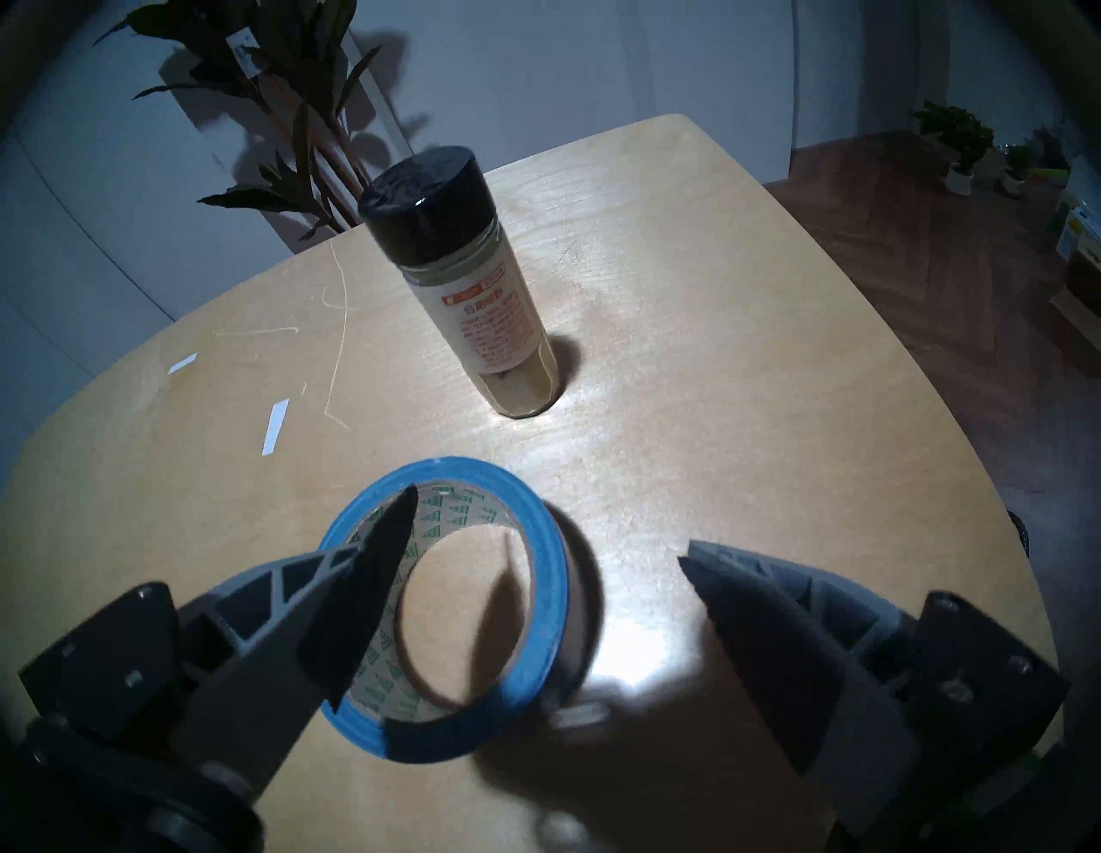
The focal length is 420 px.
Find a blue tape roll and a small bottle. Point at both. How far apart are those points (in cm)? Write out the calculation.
Blue tape roll: pixel (453, 735), depth ≈ 10.6 cm
Small bottle: pixel (430, 211), depth ≈ 11.8 cm
Difference in the image plane ≈ 14.9 cm
Depth difference = 11.8 - 10.6 = 1.2 cm
Straight-line distance = √(difference in the image plane² + depth difference²) = √(14.9² + 1.2²) = 14.9 cm
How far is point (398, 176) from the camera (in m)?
0.131
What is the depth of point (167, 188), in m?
1.175
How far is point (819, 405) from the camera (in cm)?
17.2
